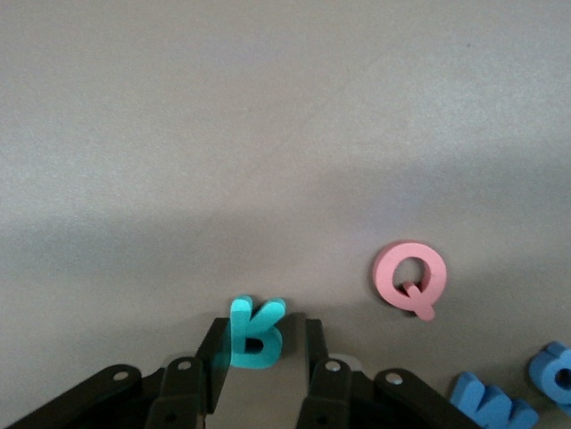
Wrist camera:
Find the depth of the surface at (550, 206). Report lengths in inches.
6.3 inches
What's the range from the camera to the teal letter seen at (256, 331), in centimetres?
15.6 centimetres
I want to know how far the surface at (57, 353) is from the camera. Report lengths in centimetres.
17.4 centimetres
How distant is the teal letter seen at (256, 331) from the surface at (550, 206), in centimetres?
14.8 centimetres
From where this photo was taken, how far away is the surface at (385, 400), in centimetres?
10.4 centimetres
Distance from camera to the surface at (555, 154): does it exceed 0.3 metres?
no
